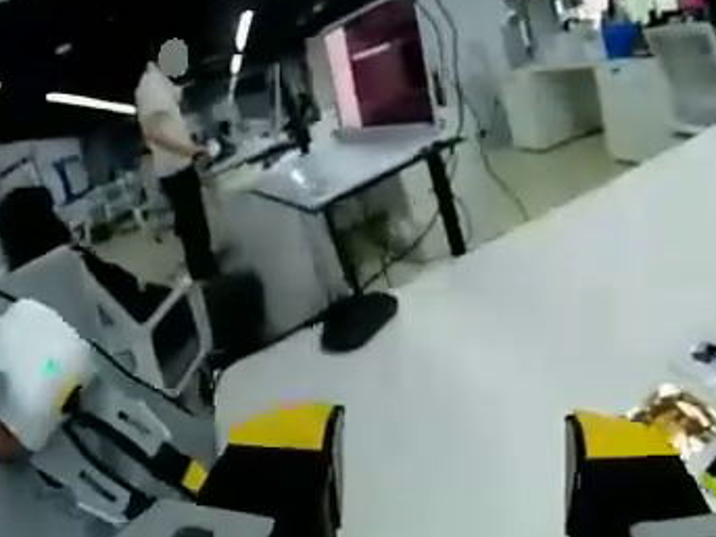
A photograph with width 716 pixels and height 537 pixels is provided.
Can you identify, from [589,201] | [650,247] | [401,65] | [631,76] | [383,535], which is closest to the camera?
[383,535]

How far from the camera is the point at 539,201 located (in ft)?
8.086

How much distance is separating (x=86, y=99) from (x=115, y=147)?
0.748 m

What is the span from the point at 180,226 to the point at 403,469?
7.111 ft

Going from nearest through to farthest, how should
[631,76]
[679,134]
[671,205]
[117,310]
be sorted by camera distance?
[671,205] < [117,310] < [679,134] < [631,76]

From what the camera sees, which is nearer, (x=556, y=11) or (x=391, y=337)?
(x=391, y=337)

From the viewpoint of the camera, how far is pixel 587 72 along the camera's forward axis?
9.838 feet

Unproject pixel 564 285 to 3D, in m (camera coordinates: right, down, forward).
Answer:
(0.211, 0.021, 0.421)

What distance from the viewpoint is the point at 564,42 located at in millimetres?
2684

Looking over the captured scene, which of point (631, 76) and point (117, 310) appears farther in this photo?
point (631, 76)

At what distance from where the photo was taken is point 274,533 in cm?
6.3

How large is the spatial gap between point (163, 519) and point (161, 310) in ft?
4.311

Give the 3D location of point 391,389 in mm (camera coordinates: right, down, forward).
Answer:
(27, 107, 379)

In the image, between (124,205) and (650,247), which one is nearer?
(650,247)

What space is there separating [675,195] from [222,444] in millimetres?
631

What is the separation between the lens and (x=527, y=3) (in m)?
4.252

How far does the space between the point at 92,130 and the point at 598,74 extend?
5224 millimetres

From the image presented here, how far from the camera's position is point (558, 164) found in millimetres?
2974

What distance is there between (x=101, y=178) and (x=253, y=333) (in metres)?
3.976

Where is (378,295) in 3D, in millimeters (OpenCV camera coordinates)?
(23, 31, 501)

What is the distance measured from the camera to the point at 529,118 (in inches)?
127.82

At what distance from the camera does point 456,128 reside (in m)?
0.655

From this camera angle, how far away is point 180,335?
131.7cm
